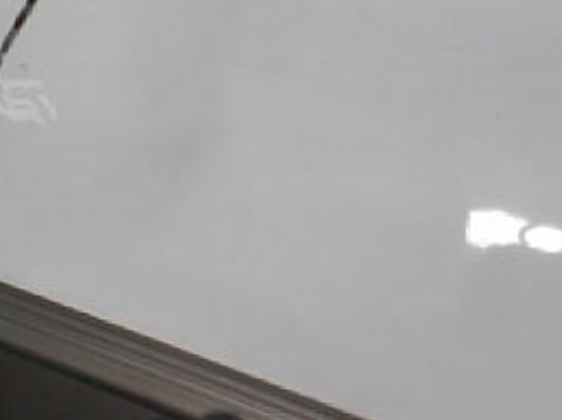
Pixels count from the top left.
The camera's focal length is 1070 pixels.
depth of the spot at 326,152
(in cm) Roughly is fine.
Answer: Approx. 30 centimeters
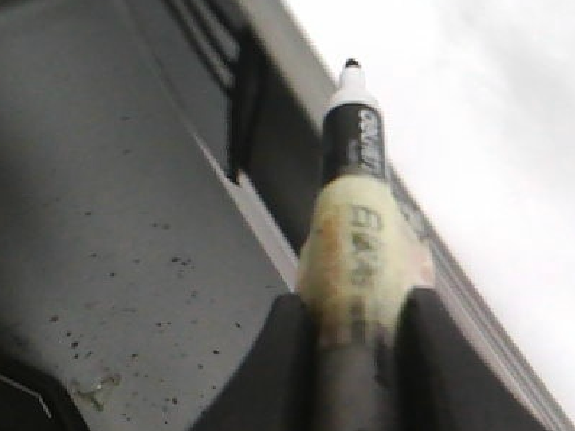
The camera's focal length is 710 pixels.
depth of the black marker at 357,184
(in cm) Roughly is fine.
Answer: Approx. 13 centimeters
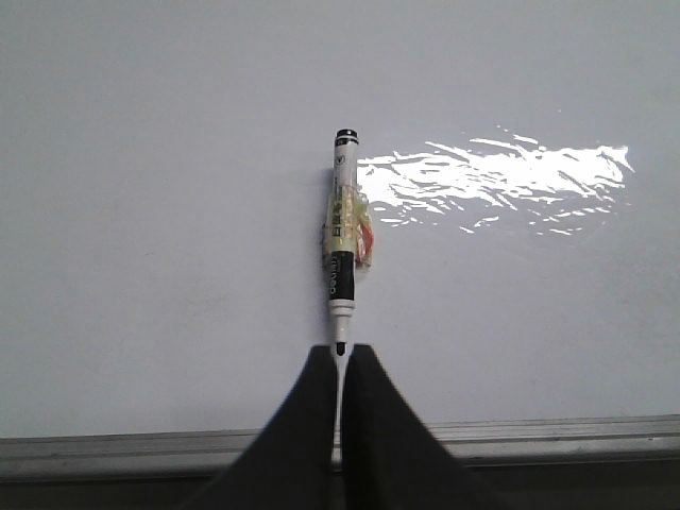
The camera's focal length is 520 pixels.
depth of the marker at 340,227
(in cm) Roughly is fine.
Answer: Approx. 30 centimeters
